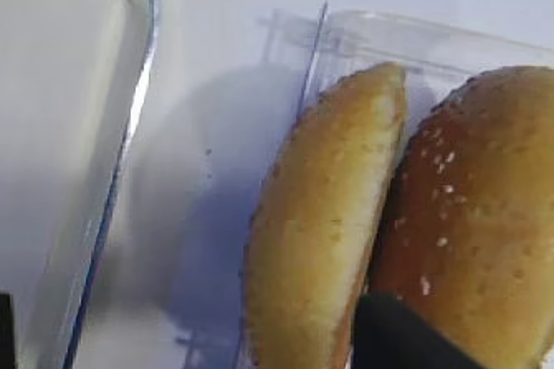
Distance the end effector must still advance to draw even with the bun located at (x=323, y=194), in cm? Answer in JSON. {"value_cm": 6.2}
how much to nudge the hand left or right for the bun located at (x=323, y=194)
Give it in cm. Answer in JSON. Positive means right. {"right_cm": 3.1}
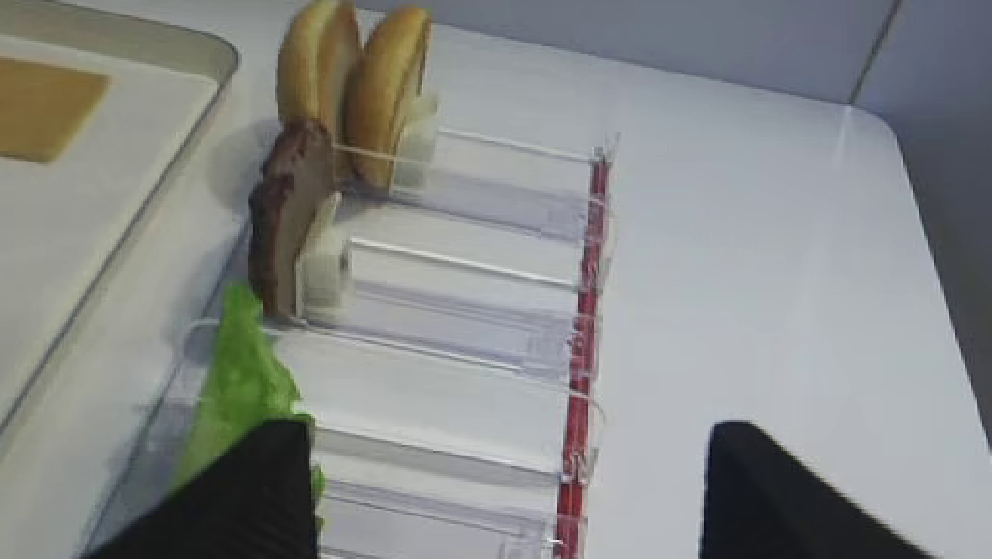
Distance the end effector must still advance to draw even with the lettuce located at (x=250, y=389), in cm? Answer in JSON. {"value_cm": 17.2}
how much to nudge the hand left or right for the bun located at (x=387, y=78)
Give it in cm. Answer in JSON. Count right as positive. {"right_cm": -6.1}
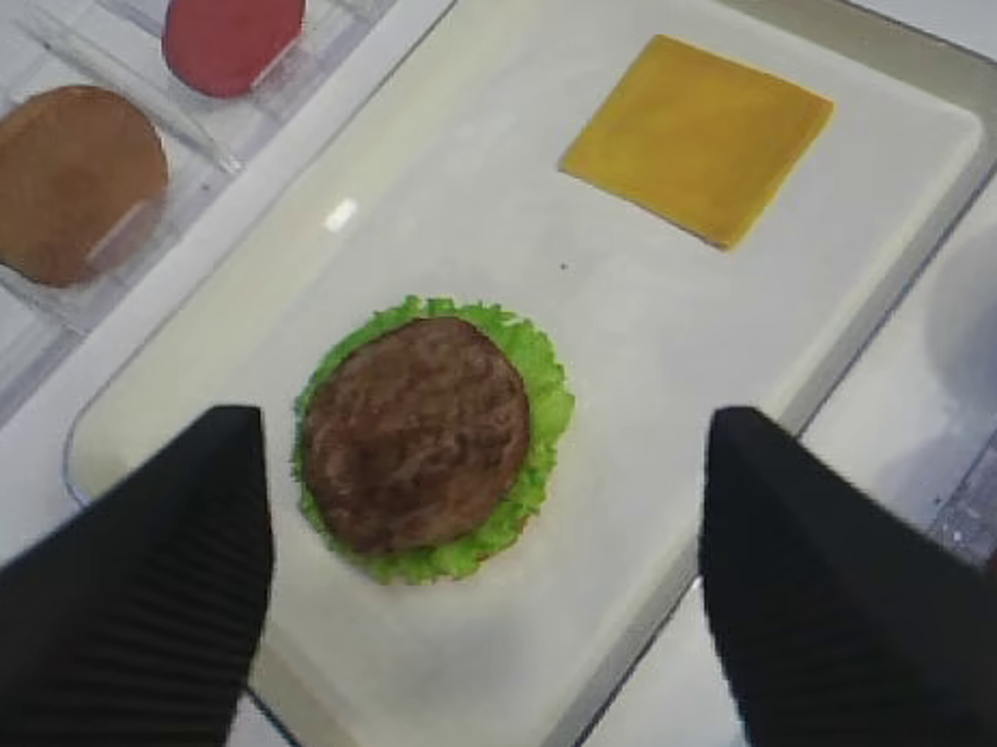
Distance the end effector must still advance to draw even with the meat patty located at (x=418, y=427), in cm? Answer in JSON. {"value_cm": 24.0}
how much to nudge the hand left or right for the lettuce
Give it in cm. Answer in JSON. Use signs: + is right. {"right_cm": -1.4}
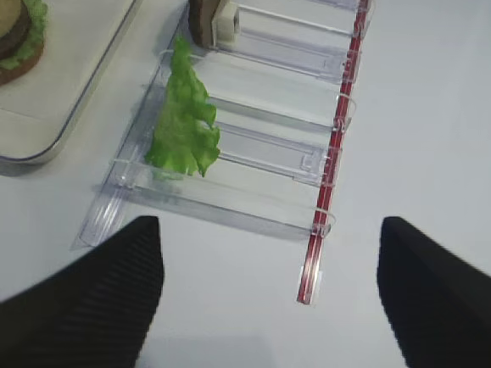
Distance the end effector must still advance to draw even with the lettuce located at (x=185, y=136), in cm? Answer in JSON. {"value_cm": 18.9}
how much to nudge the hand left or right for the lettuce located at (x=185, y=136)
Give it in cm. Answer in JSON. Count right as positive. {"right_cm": -6.5}
